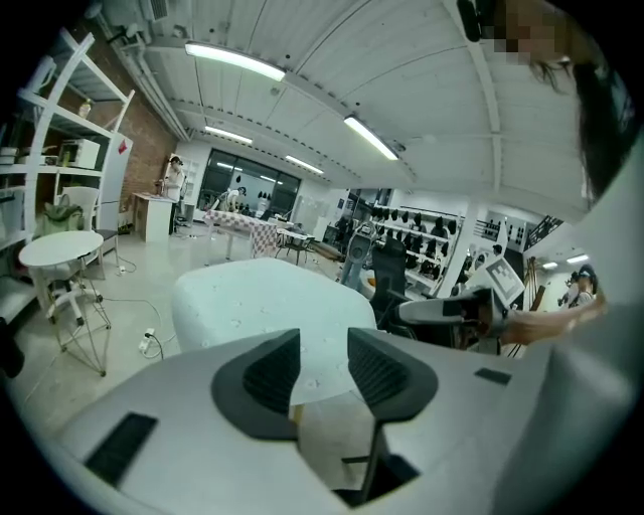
For this photo, is the tablecloth at (262, 302) or the spot at pixel (414, 167) closer to the camera? Tell me briefly.
Going with the tablecloth at (262, 302).
Out of the spot at pixel (432, 290) and the spot at pixel (234, 329), which is closer in? Tell me briefly.
Should be the spot at pixel (234, 329).
What's the depth to the spot at pixel (443, 219)? Tell me briefly.
2.27m from the camera.
Which one is deeper in the image, the spot at pixel (314, 346) or the spot at pixel (435, 235)? Tell me briefly.
The spot at pixel (435, 235), I'd say.
